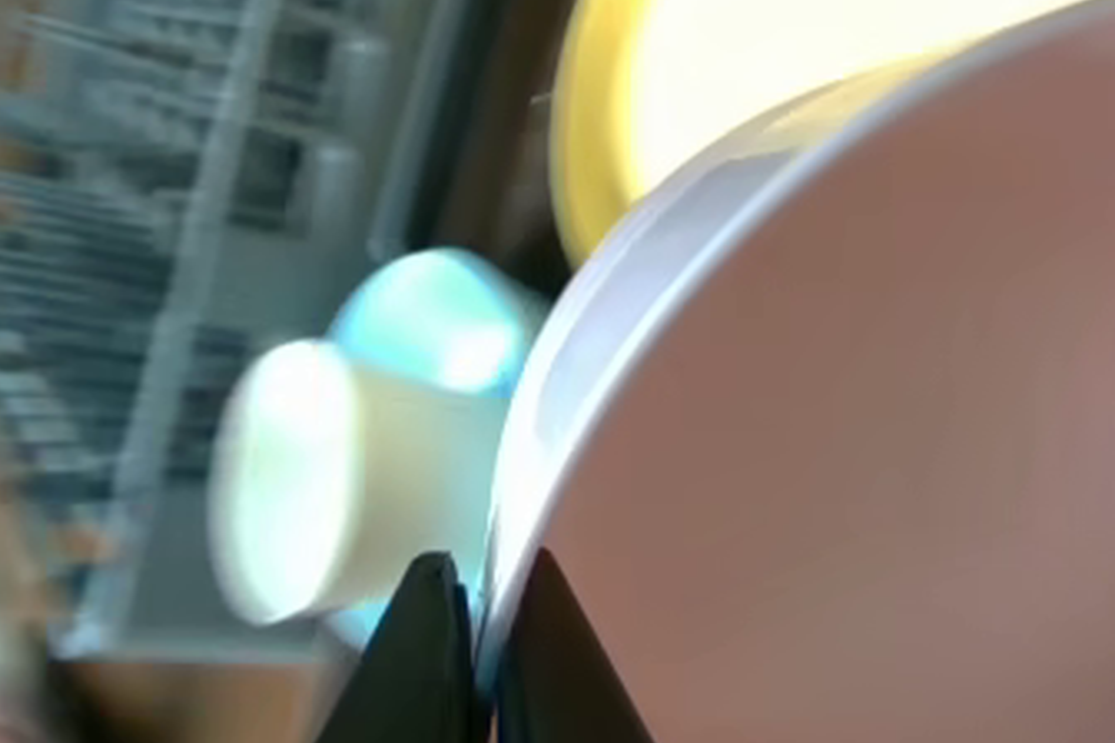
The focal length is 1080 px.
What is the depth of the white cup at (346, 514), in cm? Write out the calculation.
Actual span ≈ 6.4 cm
Edge pixels: (331, 608), (372, 365)
Span in the image = √((372 - 331)² + (608 - 365)²) = 246 px
Distance = focal length × actual span / span in the image = 1080 × 6.4 / 246 = 28.1 cm
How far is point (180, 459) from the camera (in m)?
0.375
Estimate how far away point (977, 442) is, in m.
0.126
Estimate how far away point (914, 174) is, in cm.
10.9
